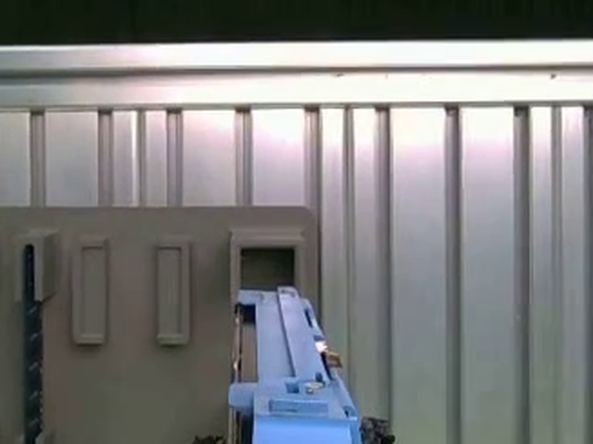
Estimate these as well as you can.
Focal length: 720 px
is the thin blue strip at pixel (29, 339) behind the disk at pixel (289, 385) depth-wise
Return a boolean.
true
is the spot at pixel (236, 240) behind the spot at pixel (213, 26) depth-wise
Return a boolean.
false
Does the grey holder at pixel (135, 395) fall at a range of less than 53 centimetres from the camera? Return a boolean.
true
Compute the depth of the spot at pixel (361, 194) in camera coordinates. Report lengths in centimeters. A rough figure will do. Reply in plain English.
Maybe 41 centimetres.
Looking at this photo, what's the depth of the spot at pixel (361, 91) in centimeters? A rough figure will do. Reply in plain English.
About 41 centimetres.
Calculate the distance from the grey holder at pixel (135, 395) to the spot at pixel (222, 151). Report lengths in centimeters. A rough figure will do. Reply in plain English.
Straight line: 15 centimetres.
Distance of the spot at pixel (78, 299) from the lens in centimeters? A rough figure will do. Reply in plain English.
Estimated at 39 centimetres.
